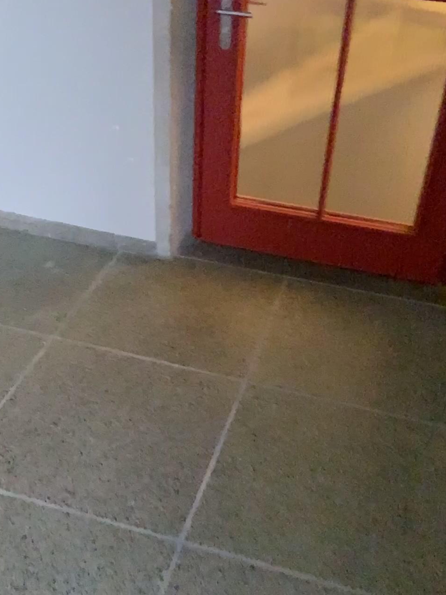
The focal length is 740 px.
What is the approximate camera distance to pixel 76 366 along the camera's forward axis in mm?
2577

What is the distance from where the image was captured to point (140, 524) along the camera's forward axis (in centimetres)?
206

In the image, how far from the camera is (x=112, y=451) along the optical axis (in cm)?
227

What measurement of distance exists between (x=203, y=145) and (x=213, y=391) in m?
1.05

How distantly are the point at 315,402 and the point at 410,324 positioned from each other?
0.60 metres

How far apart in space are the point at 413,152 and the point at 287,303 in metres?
0.80

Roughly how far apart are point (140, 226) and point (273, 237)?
564 mm

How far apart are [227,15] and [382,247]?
1088 millimetres

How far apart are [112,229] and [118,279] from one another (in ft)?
0.89

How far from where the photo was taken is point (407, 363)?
8.73ft

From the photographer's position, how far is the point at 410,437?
2368mm

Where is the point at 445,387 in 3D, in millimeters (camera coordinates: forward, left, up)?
(2562, -765, -311)

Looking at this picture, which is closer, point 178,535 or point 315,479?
point 178,535

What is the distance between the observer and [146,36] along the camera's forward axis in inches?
105

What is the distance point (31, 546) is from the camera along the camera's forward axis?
6.50 ft

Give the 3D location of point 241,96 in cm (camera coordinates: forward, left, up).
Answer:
(289, -7, 78)

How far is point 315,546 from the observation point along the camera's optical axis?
202 cm

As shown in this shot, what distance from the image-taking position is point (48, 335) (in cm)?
271

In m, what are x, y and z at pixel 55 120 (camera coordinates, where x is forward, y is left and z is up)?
(2.97, 0.67, 0.71)
